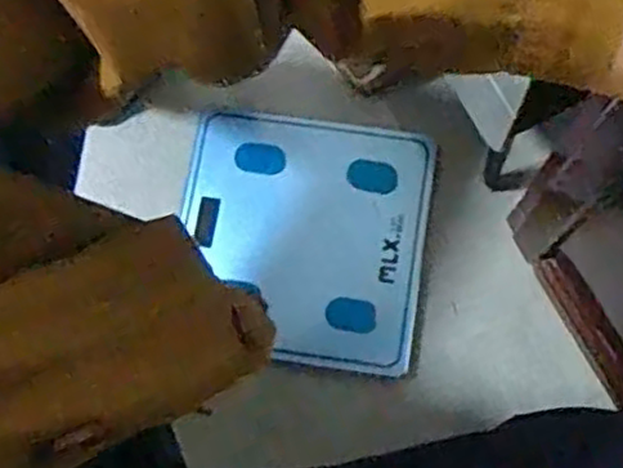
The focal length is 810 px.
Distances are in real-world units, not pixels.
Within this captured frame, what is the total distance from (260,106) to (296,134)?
0.169 feet

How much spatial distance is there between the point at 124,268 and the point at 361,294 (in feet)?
2.19

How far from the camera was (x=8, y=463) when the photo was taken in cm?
18.5

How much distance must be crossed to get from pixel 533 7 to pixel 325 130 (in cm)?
73.0

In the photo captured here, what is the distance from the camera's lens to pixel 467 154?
907 millimetres

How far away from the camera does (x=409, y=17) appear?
20.9 centimetres

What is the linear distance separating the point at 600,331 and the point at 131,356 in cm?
62.1

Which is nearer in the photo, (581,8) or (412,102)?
(581,8)

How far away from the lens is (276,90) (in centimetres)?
91.9

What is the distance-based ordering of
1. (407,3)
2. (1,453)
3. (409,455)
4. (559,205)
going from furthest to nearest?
(559,205) > (409,455) > (407,3) > (1,453)

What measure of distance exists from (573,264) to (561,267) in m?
0.01

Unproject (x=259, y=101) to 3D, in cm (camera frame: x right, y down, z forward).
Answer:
(-5.8, -15.0, 91.9)

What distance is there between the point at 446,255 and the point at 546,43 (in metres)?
0.71

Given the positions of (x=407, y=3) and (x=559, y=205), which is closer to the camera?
(x=407, y=3)

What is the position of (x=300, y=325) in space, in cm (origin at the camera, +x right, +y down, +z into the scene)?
(-1.1, 10.0, 88.7)

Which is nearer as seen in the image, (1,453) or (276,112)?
(1,453)

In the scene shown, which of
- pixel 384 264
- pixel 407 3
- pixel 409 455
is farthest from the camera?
pixel 384 264

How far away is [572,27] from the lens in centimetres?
20.0

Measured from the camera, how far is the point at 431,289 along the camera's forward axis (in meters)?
0.90

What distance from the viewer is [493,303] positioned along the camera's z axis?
35.00 inches

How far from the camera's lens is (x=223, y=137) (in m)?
0.93

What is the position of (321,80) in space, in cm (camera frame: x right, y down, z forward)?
(1.2, -17.3, 91.4)

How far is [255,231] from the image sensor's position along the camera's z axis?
0.92 meters
